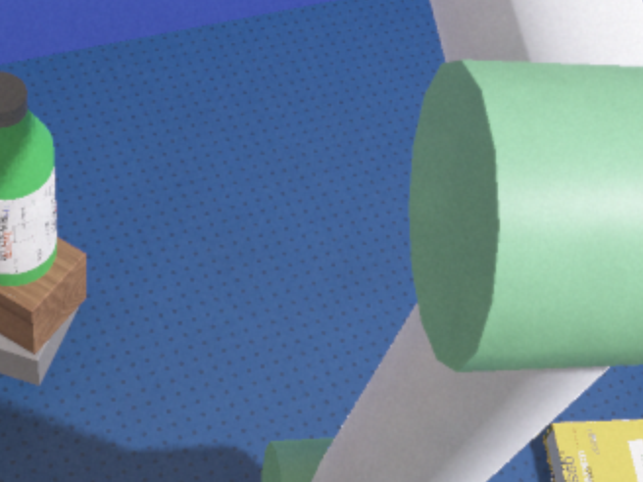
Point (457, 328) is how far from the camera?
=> 34.8 cm
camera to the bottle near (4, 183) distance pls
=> 73.2 cm
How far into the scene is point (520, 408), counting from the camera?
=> 42.2 cm
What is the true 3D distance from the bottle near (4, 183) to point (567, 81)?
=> 46.6 cm
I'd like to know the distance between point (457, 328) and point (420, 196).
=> 5.4 cm
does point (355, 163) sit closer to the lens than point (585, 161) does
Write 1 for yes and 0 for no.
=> 0
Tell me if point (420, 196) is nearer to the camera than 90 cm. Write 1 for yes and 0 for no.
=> 1
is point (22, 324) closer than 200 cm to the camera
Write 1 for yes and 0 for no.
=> 1
